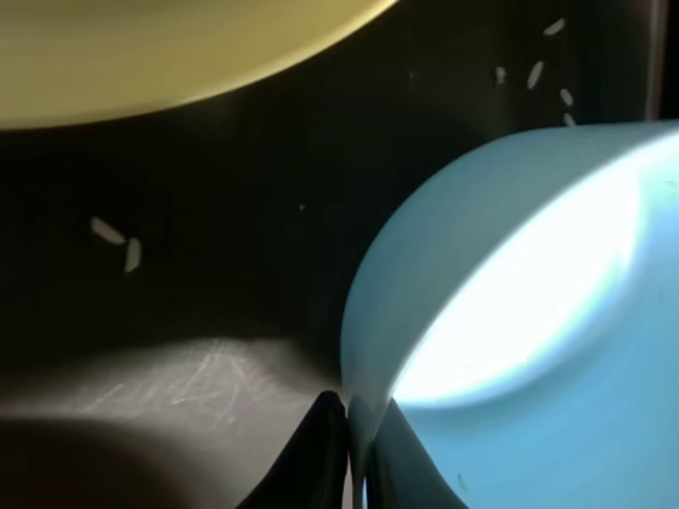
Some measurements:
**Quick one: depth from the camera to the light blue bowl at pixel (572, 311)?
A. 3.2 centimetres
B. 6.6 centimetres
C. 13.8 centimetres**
C

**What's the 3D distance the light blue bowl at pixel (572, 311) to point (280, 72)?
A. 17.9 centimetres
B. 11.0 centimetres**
B

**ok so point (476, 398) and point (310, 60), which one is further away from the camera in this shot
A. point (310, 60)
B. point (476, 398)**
B

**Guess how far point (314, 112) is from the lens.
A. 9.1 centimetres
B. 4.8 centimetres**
A

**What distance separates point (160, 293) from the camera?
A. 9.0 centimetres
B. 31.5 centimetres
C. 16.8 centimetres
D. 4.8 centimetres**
A

